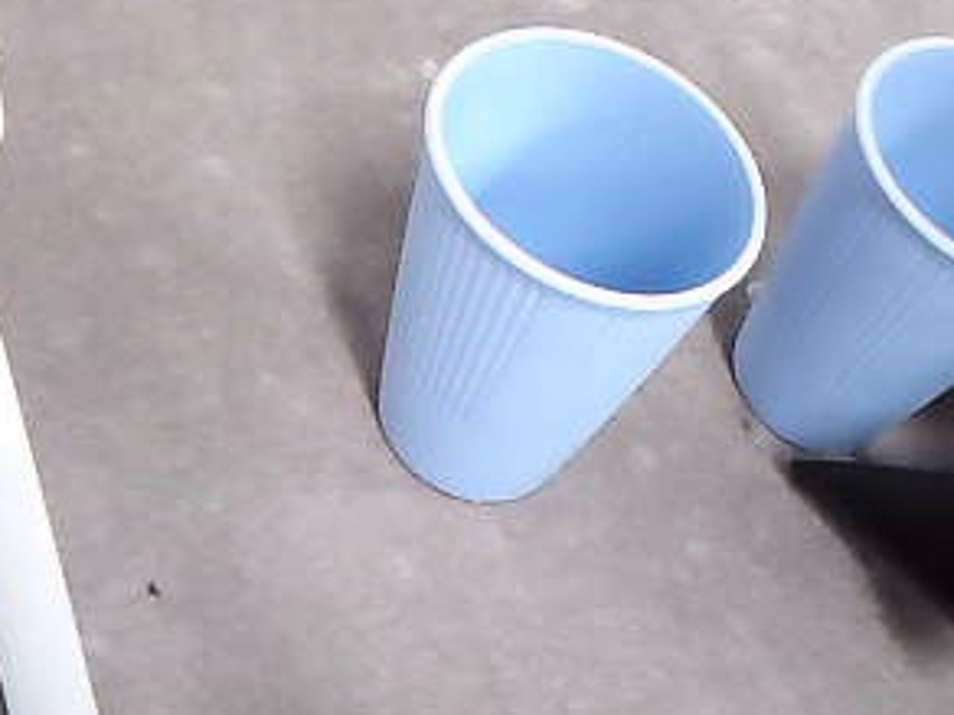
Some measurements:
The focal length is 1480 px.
Operator: Need the cup located at (589, 207)'s length.
Robot: about 11.6 cm
Operator: What width must the gripper clear to close on the cup located at (589, 207)?
Robot: about 7.6 cm
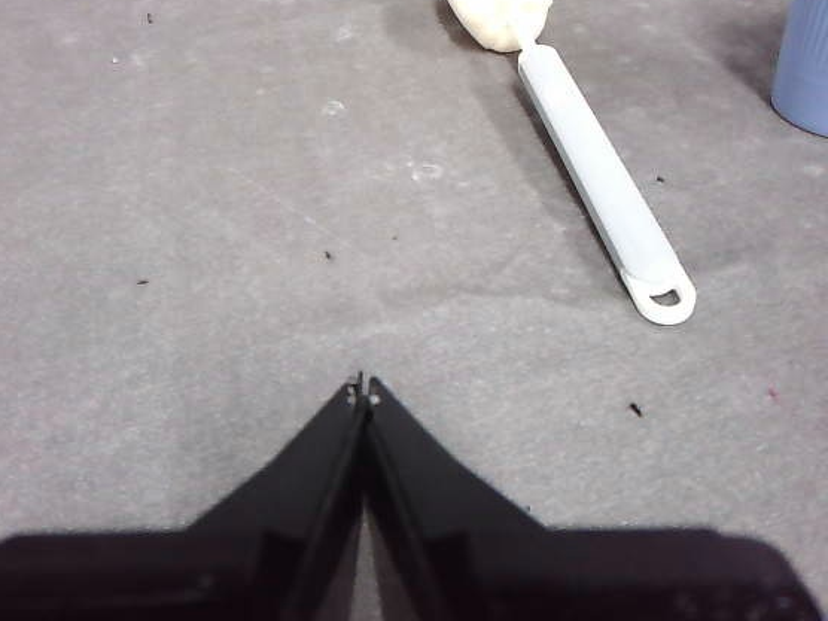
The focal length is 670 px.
Operator: What width must the gripper clear to close on the brush handle located at (638, 244)?
Robot: about 1.9 cm
